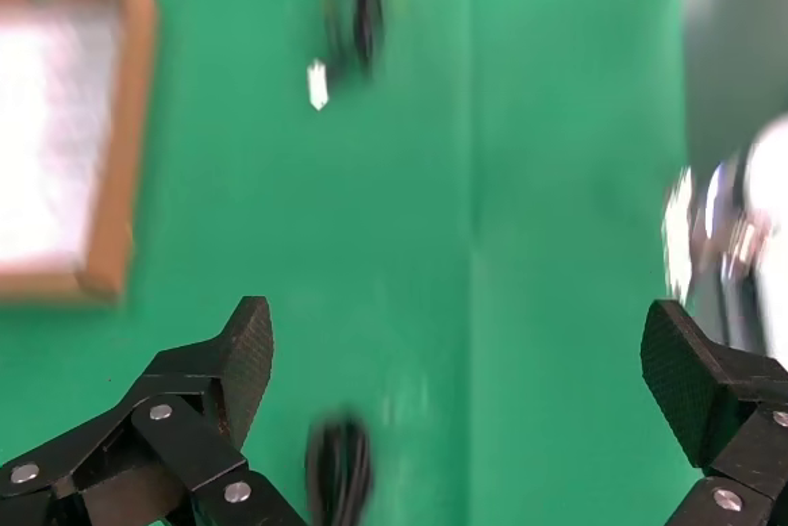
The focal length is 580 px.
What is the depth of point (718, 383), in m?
0.117
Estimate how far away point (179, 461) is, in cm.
9.3
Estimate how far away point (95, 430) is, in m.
0.102
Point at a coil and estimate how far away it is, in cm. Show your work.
Position in the image: (339, 479)
Endpoints: (306, 487), (371, 487)
Span in pixels = 371 - 306 = 65 px
Actual span ≈ 4.0 cm
Depth = focal length * actual span / span in pixels = 580 * 4.0 / 65 = 35.7 cm
